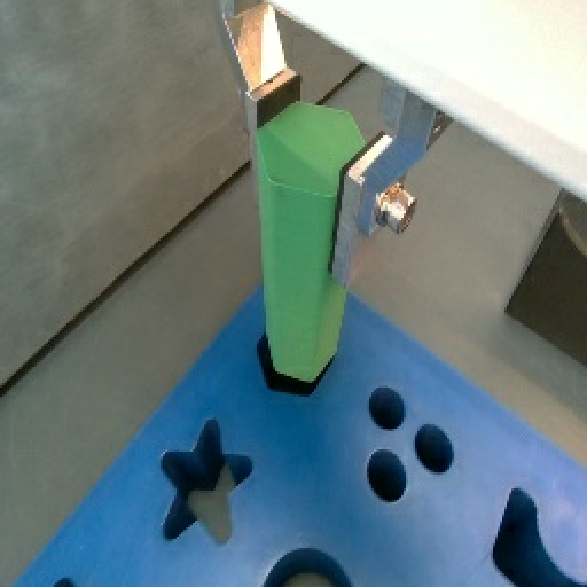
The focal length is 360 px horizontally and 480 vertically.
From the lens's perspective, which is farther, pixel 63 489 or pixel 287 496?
pixel 63 489

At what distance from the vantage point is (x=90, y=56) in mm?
286

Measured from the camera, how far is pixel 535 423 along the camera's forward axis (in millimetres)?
229

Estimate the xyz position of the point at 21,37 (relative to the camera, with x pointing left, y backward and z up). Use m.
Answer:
(0.194, -0.261, 0.142)

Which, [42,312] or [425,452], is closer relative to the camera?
[425,452]

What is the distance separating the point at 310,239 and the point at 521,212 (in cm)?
28.2

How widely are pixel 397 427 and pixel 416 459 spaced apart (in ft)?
0.076

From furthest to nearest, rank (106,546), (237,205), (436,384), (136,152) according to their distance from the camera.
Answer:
1. (237,205)
2. (136,152)
3. (436,384)
4. (106,546)

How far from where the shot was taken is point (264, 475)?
173 mm

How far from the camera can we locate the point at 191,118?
1.100ft

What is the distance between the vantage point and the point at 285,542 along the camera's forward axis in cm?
15.8

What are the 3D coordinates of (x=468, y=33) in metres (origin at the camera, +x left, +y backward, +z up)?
(-0.035, -0.069, 0.038)

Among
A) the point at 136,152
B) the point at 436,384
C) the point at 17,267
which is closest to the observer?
the point at 436,384

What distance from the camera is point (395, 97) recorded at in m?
0.096

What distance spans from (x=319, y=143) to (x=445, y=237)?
21.9 centimetres

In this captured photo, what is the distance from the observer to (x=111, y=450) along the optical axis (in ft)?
0.766

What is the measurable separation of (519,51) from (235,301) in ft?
0.789

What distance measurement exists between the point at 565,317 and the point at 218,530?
24.7 cm

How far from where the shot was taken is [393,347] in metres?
0.203

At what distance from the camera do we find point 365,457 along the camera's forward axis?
174mm

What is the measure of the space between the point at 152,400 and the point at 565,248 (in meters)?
0.278

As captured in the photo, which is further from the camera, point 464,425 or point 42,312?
point 42,312

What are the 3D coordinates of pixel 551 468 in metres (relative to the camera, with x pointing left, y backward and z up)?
(-0.125, -0.167, -0.061)
